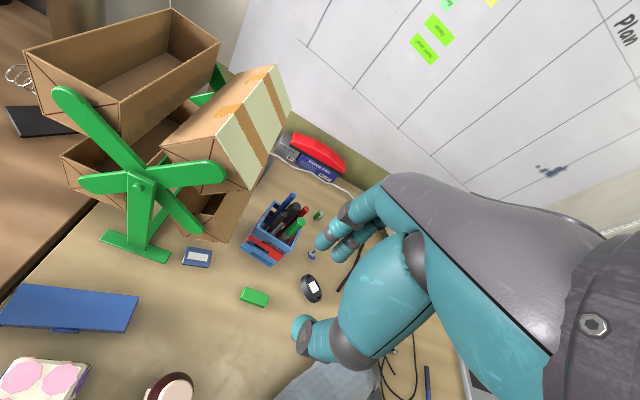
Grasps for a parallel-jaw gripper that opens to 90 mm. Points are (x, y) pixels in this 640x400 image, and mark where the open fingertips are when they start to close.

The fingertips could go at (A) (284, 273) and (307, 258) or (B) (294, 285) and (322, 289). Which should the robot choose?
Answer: B

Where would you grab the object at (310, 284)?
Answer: [[297, 298], [320, 281]]

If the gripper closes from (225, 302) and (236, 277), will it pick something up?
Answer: No

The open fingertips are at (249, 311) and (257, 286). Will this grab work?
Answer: Yes

